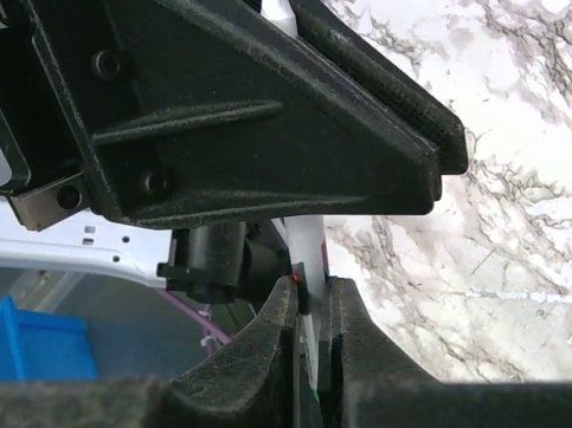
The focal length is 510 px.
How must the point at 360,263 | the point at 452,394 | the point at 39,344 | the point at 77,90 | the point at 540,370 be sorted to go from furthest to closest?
the point at 39,344, the point at 360,263, the point at 540,370, the point at 77,90, the point at 452,394

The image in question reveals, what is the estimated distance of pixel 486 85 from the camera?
1.562 ft

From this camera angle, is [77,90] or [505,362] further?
[505,362]

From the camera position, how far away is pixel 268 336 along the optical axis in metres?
0.098

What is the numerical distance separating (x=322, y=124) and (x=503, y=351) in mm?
367

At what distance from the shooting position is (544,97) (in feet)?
1.432

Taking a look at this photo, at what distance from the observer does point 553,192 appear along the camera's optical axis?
410 millimetres

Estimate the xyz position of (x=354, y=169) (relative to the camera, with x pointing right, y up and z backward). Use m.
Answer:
(0.014, 0.009, -0.106)

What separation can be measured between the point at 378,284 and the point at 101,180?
0.396 meters

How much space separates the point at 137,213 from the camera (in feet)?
0.435

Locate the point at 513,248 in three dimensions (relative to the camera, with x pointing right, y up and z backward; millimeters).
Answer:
(194, -30, -419)

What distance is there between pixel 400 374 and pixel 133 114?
0.091 meters

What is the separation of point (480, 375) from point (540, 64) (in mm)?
283

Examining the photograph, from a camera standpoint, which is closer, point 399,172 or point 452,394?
point 452,394

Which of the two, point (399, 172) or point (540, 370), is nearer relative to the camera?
point (399, 172)

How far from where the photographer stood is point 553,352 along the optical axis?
0.377 metres

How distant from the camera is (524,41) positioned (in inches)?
18.22

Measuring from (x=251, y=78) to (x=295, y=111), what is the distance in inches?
0.46

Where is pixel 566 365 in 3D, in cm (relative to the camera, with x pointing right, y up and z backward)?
(21.5, -11.7, -36.9)

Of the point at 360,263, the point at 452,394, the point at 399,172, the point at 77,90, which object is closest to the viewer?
the point at 452,394

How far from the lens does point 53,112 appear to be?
0.137 metres

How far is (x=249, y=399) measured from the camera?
62mm

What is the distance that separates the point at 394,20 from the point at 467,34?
0.096 metres
